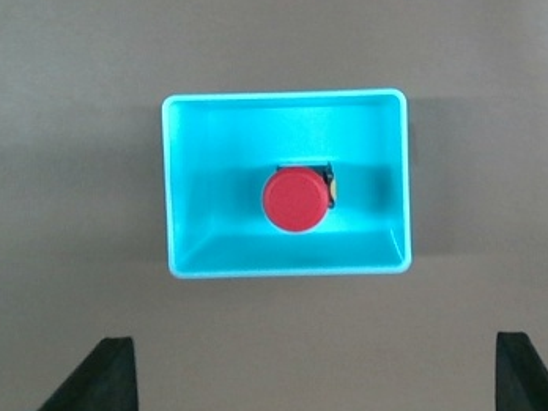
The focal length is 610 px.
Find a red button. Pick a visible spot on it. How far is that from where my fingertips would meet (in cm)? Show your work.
Where the fingertips would meet: pixel (319, 349), depth ≈ 16.4 cm
Red button: pixel (295, 197), depth ≈ 35.0 cm
Ahead = object depth − fingertip depth = 35.0 − 16.4 = 18.6 cm
Right of the fingertips ≈ -2.5 cm
Down from the fingertips ≈ -1.7 cm
Distance = √(ahead² + right² + down²) = √(18.6² + (-2.5)² + (-1.7)²) = 18.8 cm
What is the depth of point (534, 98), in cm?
42.8
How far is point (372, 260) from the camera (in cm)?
37.2
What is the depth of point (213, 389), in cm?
43.6
